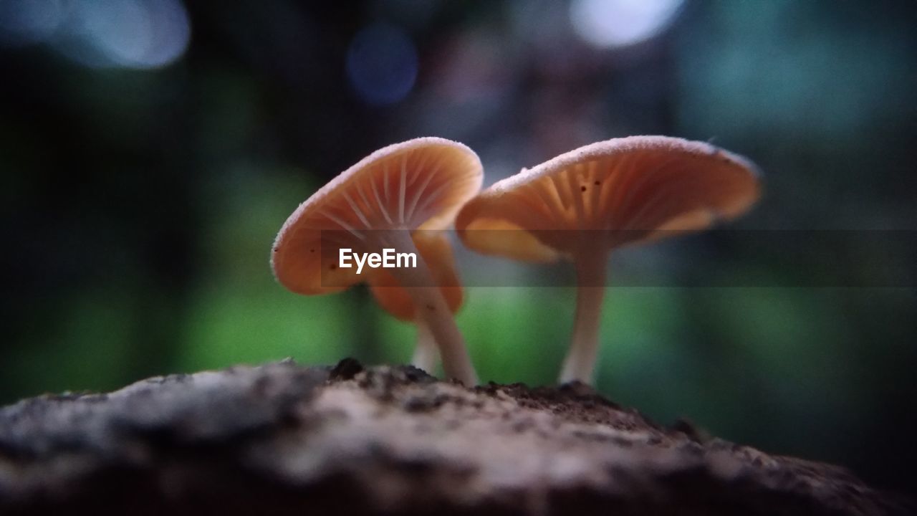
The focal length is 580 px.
grip width for the mushroom seen at (x=607, y=213) - 2 cm
